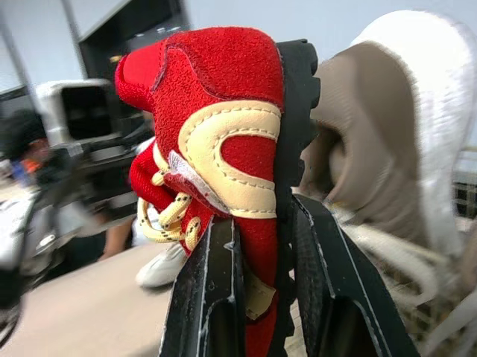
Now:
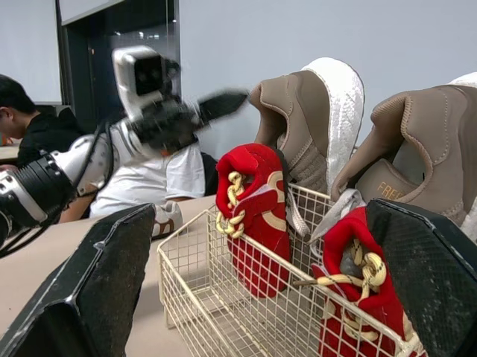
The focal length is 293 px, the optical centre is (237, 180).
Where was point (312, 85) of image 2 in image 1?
[378, 67]
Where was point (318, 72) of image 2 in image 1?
[385, 43]
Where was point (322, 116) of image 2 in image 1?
[403, 117]
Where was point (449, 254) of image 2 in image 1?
on the gripper
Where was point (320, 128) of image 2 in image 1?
[402, 137]
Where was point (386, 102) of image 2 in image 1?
out of view
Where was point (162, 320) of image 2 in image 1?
out of view
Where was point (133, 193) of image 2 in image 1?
hidden
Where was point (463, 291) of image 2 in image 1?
on the gripper
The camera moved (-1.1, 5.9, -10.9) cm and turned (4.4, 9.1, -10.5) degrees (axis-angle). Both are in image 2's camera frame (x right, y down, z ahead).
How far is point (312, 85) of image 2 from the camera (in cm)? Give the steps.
In image 1: (378, 67)
Lens distortion: small
With the camera's turn undone = (378, 67) rotated by (-4.4, -9.1, 10.5) degrees = (336, 119)
Parallax in y = 119 - 85 = 34 px
Pixels from centre = 119 - 180 = -61 px
Depth = (focal length * move down - pixels from centre * move ahead) / parallax = (293 * 5.9 - (-61) * (-10.9)) / 34 = (1728.7 - 664.9) / 34 = 1063.8 / 34 = 31.3 cm
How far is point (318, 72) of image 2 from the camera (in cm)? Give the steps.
In image 1: (385, 43)
Lens distortion: small
With the camera's turn undone = (385, 43) rotated by (-4.4, -9.1, 10.5) degrees = (345, 100)
Parallax in y = 100 - 72 = 28 px
Pixels from centre = 100 - 180 = -80 px
Depth = (focal length * move down - pixels from centre * move ahead) / parallax = (293 * 5.9 - (-80) * (-10.9)) / 28 = (1728.7 - 872) / 28 = 856.7 / 28 = 30.6 cm
